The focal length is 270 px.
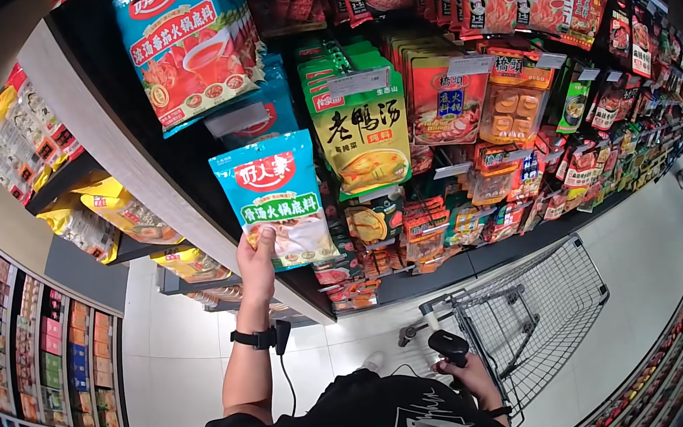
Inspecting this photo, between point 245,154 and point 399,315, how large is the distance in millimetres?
1485

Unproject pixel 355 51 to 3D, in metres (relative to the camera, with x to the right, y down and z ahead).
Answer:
(0.033, -0.348, 0.496)

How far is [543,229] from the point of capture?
1468mm

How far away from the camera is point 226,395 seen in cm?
37.8

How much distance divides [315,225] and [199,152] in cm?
24.5

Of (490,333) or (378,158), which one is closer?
(378,158)

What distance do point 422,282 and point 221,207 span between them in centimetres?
130.9

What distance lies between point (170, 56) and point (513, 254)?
6.325 ft

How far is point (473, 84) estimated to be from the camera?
46.3 cm

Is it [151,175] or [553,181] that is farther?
[553,181]

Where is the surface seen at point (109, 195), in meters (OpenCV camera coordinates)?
(-0.412, -0.032, 0.337)

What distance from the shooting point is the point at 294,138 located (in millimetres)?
388

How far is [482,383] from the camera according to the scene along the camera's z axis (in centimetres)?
42.9

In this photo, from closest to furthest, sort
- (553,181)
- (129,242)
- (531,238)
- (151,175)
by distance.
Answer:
(151,175), (129,242), (553,181), (531,238)

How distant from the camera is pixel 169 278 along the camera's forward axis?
801 millimetres

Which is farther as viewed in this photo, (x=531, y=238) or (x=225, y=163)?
(x=531, y=238)

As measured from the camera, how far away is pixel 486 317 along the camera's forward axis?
41.75 inches

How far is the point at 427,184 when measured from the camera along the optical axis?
113.7 centimetres

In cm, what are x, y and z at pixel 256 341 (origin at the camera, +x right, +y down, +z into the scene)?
(-15.4, 23.4, 42.8)

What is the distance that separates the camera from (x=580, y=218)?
1.51 metres

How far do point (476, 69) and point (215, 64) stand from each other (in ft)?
1.38

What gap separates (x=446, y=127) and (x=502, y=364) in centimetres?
109.5

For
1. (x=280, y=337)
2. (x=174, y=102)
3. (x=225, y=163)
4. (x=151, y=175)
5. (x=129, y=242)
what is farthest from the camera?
(x=129, y=242)
